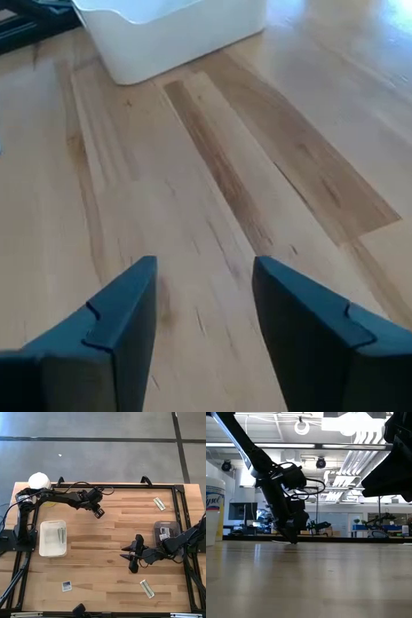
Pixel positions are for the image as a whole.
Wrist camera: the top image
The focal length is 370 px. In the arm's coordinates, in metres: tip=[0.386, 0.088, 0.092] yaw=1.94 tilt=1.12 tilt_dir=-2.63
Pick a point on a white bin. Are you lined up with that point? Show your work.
White bin: at (180, 28)
Spot straight below the gripper: (254, 381)
Gap right in the image ≈ -0.021 m
Gap up in the image ≈ 0.307 m
Image right, in the arm's axes = (cos(yaw), sin(yaw)) = (cos(1.94), sin(1.94)) = (-0.361, 0.933)
Image up, in the arm's axes = (-sin(yaw), cos(yaw)) = (-0.933, -0.361)
Move = gap right × image right + gap up × image up = -0.021 × (-0.361, 0.933) + 0.307 × (-0.933, -0.361) = (-0.279, -0.130) m
Goal = tip + move = (0.386, 0.088) + (-0.279, -0.130) = (0.107, -0.042) m
Distance to move = √((-0.279)² + (-0.130)²) = 0.308 m
Lined up (within 0.02 m)? 0.308 ≥ 0.02, so no
